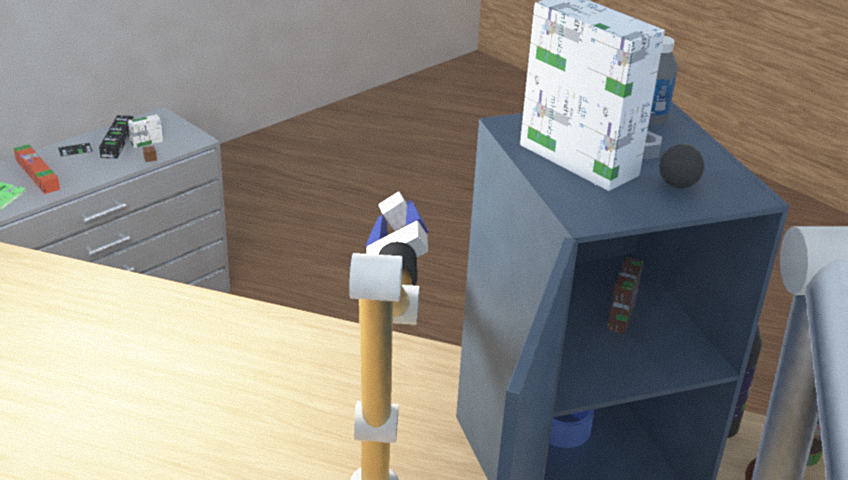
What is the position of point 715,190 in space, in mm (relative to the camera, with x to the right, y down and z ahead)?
(373, -63, 1383)

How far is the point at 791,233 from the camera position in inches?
52.81

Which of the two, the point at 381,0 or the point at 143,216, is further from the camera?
the point at 381,0

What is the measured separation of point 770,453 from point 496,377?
0.40 m

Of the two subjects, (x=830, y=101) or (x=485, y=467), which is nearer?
(x=485, y=467)

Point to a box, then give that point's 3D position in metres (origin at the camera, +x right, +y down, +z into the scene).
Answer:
[590, 89], at (0.205, -0.185, 1.332)

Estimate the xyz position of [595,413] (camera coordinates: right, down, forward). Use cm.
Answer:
(29.2, 29.6, 184.2)

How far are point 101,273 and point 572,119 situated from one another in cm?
114.3

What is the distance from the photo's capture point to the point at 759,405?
3.01 metres

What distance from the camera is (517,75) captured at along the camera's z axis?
4.76 meters

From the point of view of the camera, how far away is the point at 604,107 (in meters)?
1.33

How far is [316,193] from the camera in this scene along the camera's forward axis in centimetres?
385.8

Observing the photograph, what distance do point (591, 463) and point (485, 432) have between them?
19.1 cm

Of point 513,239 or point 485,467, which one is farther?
point 485,467

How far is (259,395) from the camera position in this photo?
6.091 feet

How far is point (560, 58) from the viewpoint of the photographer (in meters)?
1.35

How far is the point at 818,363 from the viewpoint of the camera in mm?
1221

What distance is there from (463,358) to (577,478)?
10.28 inches
